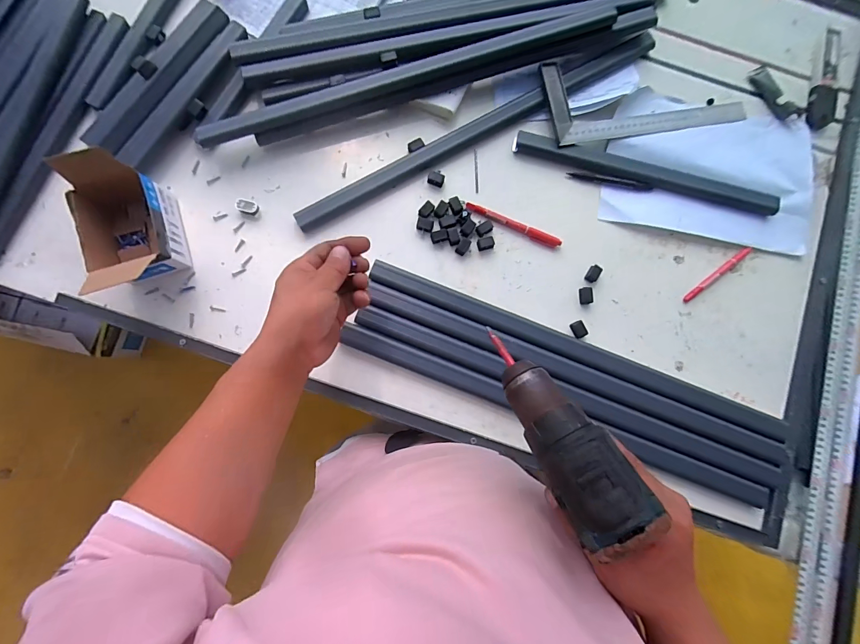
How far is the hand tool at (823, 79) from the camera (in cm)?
55.8
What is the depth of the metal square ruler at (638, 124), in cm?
54.0
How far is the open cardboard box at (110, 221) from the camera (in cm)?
46.7
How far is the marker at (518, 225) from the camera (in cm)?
52.1
